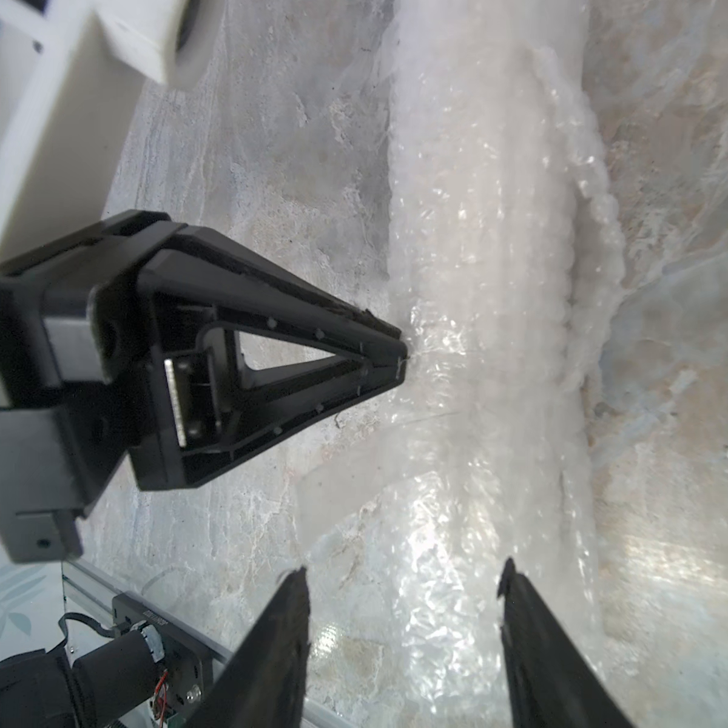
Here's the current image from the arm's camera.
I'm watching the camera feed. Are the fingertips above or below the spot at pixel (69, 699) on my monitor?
The fingertips appear above the spot at pixel (69, 699) in the photo.
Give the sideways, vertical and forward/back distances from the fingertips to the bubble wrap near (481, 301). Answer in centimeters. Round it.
The move is 2 centimeters to the right, 4 centimeters up and 8 centimeters forward.
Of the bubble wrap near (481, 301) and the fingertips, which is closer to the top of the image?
The bubble wrap near (481, 301) is nearer the top of the image than the fingertips.
